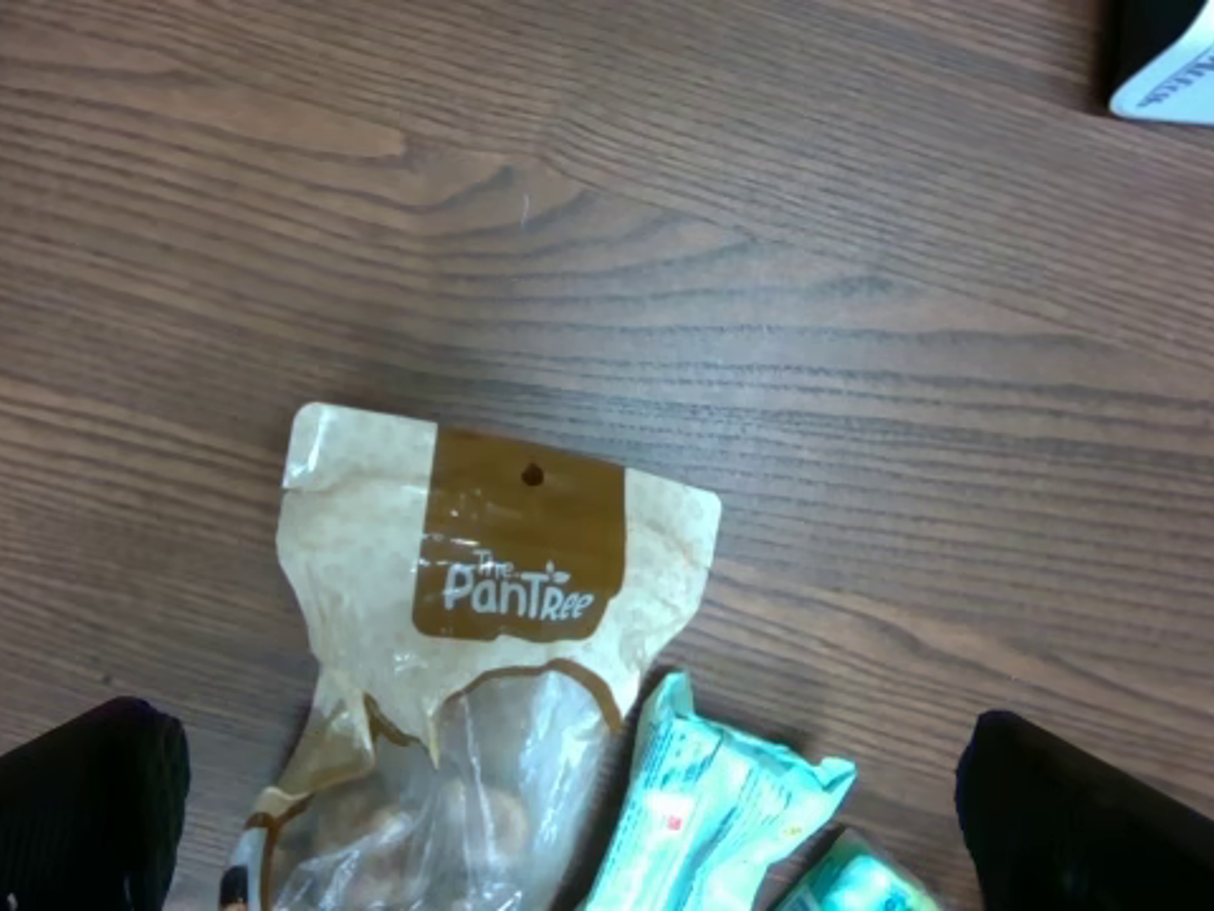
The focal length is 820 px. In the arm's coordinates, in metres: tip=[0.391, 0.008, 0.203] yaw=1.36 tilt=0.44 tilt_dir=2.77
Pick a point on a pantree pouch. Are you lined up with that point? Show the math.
Pantree pouch: at (496, 560)
Going straight down, the gripper lands at: (522, 557)
Gap right in the image ≈ -0.008 m
Gap up in the image ≈ -0.001 m
Image right, in the arm's axes = (cos(yaw), sin(yaw)) = (cos(1.36), sin(1.36)) = (0.209, 0.978)
Image up, in the arm's axes = (-sin(yaw), cos(yaw)) = (-0.978, 0.209)
Move = gap right × image right + gap up × image up = -0.008 × (0.209, 0.978) + (-0.001) × (-0.978, 0.209) = (-0.001, -0.008) m
Goal = tip + move = (0.391, 0.008) + (-0.001, -0.008) = (0.390, 0.000) m
Distance to move = √((-0.001)² + (-0.008)²) = 0.008 m
Lined up (within 0.02 m)? 0.008 < 0.02, so yes
